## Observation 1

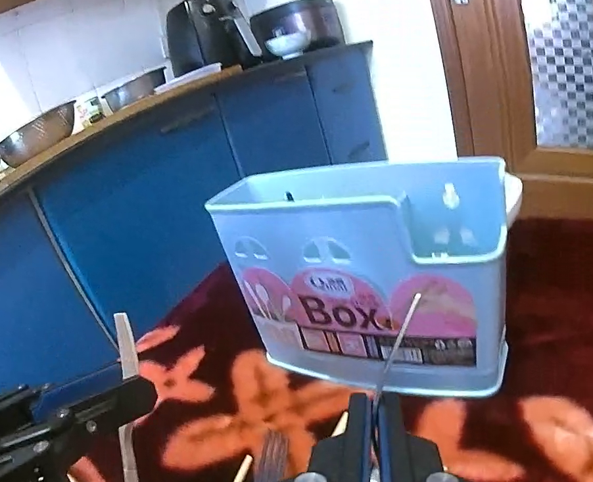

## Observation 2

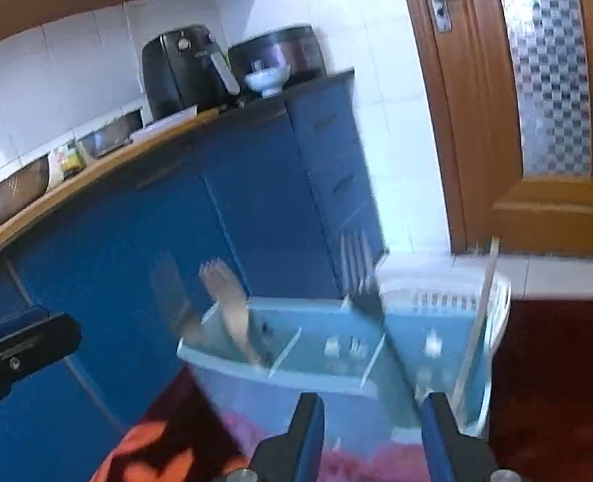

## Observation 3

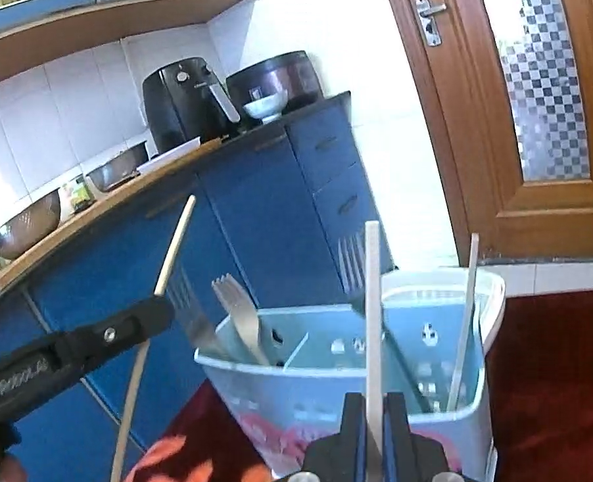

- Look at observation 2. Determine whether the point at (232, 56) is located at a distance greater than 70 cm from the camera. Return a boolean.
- true
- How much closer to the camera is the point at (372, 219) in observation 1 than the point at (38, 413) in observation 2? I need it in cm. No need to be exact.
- 36 cm
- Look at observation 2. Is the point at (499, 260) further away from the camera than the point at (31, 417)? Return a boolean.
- true
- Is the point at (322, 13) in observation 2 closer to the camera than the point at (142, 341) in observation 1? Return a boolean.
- false
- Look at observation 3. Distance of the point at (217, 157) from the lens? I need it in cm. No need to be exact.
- 97 cm
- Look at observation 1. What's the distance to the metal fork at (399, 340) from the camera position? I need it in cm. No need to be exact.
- 23 cm
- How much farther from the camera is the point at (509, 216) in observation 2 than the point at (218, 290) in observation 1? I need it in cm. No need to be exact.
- 85 cm
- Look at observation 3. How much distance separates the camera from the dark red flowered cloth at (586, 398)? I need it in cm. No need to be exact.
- 25 cm
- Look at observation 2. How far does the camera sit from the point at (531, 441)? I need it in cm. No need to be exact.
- 24 cm
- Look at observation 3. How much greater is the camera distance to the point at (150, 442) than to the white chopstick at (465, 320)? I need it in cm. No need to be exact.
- 52 cm
